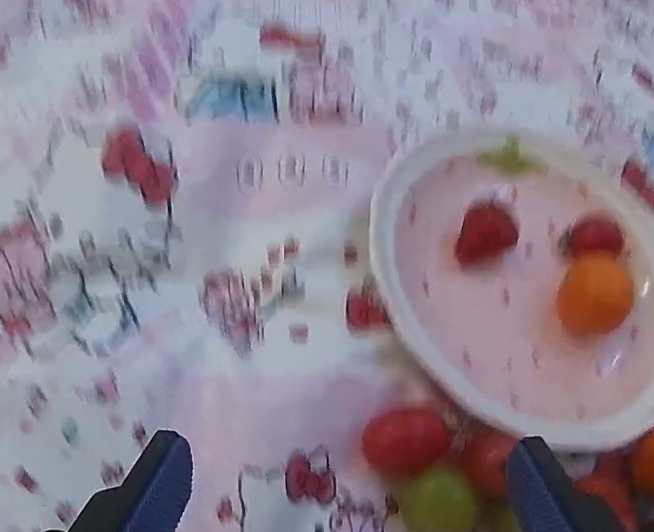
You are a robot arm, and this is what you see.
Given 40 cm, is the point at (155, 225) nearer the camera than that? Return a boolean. true
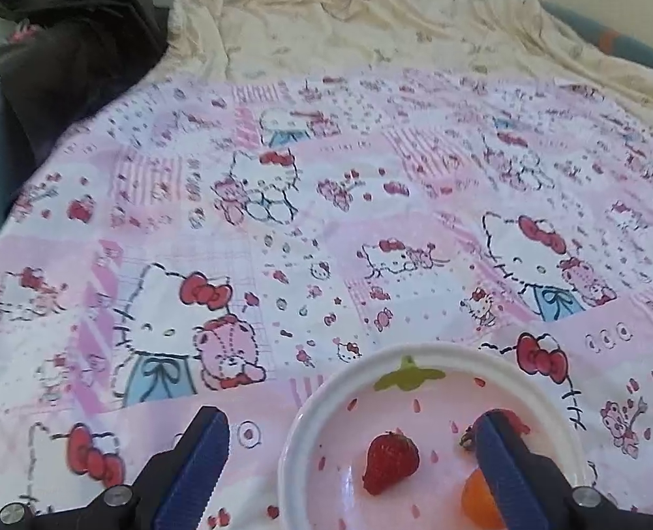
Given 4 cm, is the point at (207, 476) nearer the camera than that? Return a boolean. false
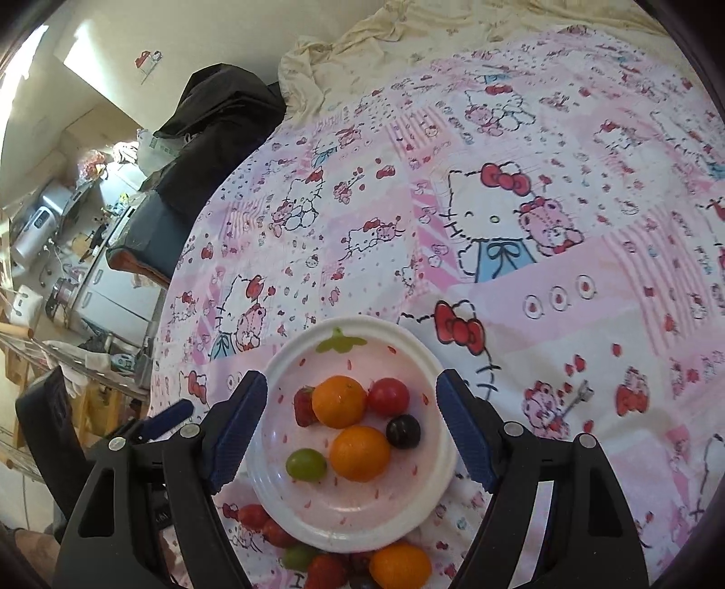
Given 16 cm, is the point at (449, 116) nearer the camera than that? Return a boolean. false
